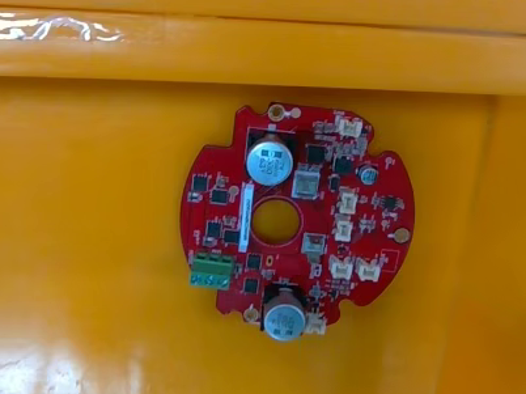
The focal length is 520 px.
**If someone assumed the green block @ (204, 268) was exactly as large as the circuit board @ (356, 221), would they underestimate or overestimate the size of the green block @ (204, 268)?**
overestimate

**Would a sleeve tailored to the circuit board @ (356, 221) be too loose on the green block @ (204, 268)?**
yes

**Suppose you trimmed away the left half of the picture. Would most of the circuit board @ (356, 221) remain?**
yes

